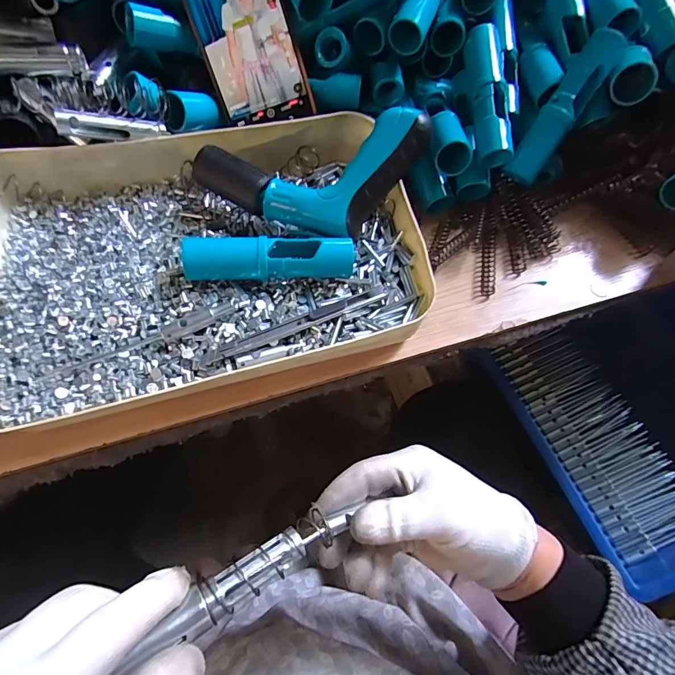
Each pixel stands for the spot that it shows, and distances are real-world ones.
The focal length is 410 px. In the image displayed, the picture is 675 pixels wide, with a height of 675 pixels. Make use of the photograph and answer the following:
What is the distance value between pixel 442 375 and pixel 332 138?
1.395ft

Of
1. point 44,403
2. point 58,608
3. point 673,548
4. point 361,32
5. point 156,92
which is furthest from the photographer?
point 673,548

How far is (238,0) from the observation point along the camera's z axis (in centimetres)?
32.4

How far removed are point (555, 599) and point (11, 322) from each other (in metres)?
0.404

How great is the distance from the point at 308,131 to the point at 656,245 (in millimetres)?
326

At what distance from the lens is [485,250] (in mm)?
366

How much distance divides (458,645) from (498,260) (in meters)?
0.338

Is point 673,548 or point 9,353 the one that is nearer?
point 9,353

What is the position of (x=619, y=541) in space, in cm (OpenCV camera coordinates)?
(32.8, 23.7, 47.2)

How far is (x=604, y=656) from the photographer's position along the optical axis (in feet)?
0.806

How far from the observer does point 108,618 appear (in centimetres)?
17.2

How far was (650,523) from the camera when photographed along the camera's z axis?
47.6 cm

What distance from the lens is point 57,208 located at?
0.347 meters

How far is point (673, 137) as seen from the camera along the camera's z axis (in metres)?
0.356

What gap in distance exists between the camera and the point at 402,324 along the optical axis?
0.295 m

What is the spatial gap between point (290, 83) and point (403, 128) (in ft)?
0.406

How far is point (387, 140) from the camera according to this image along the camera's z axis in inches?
11.67

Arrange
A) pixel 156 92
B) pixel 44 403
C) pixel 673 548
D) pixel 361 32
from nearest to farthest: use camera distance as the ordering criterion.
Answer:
pixel 44 403, pixel 156 92, pixel 361 32, pixel 673 548

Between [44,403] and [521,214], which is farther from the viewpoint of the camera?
[521,214]

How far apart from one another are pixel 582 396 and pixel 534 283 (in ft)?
0.921

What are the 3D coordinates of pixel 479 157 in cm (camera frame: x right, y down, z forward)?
(12.0, -15.3, 34.4)

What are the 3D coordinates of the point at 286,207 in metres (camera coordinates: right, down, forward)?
(-0.039, -0.100, 0.313)
